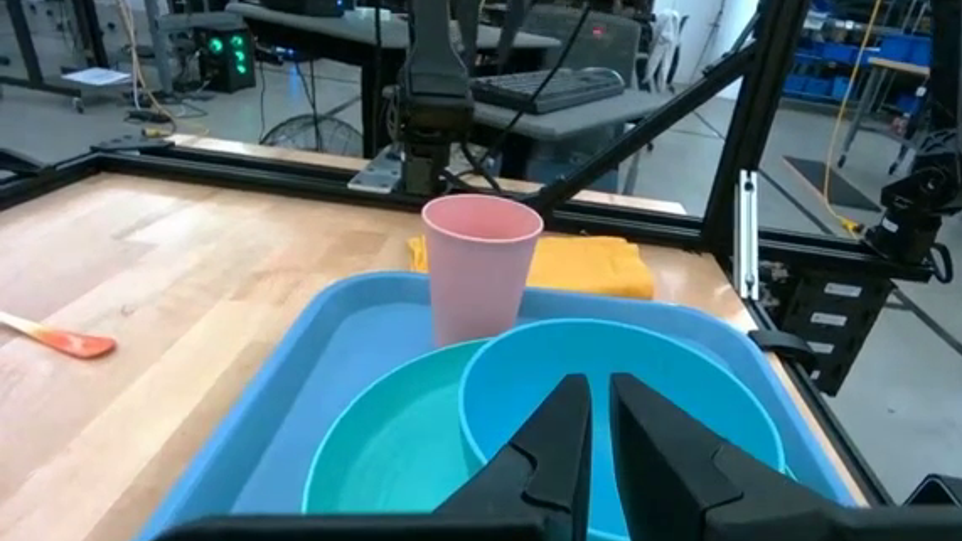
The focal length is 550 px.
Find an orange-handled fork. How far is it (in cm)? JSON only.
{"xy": [85, 346], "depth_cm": 35.8}
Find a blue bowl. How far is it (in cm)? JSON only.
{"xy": [548, 349], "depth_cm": 30.7}
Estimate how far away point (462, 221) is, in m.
0.399
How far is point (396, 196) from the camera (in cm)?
63.9
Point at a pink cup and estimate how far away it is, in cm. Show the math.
Pixel: (489, 219)
Edge pixels: (429, 272), (530, 262)
Size in pixels = √((530 - 429)² + (272 - 262)²) = 101 px
Physical size ≈ 6.7 cm
Distance = focal length × physical size / size in pixels = 550 × 6.7 / 101 = 36.5 cm
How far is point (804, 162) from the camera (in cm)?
426.4
